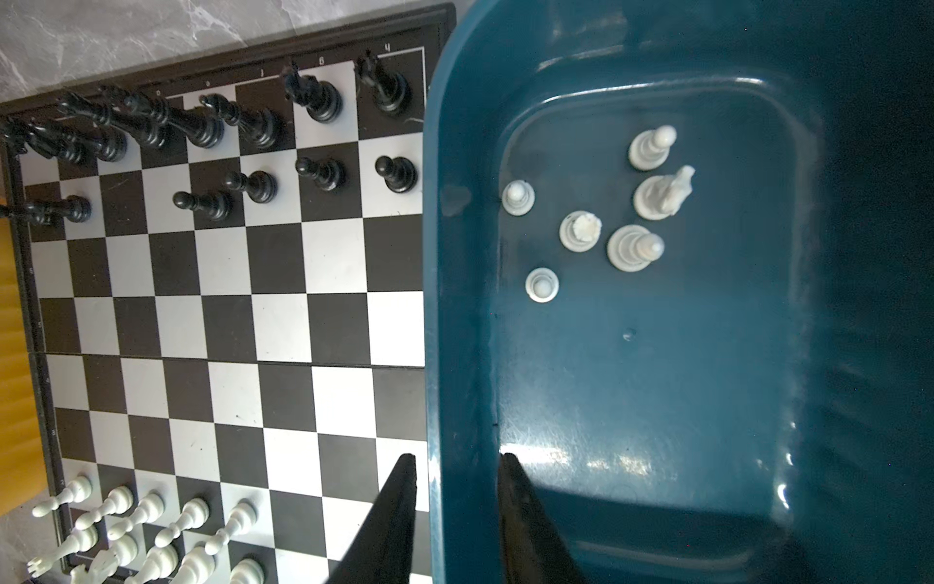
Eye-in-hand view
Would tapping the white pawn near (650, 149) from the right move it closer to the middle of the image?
yes
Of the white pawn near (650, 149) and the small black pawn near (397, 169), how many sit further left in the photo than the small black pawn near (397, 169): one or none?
none
